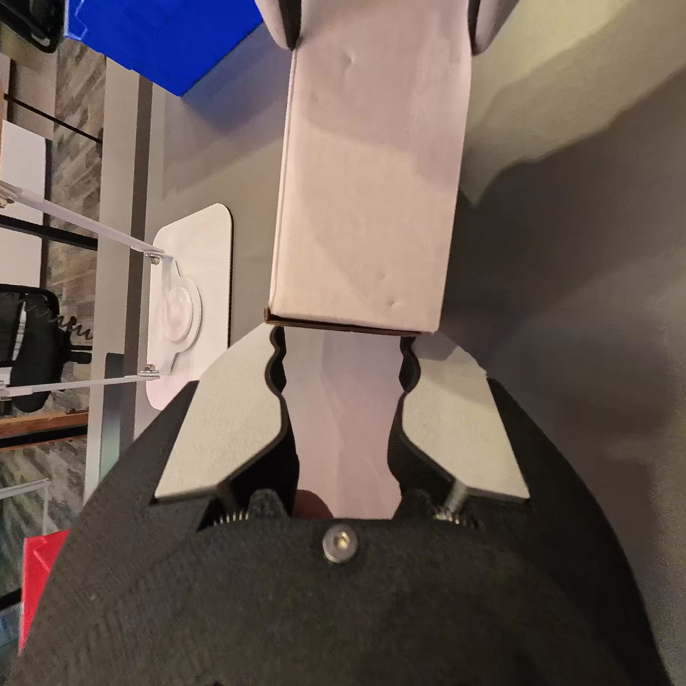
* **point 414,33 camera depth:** 3.2 in
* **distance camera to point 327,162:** 3.3 in
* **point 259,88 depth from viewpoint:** 10.7 in
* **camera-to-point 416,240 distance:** 3.3 in
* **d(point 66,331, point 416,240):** 73.9 in
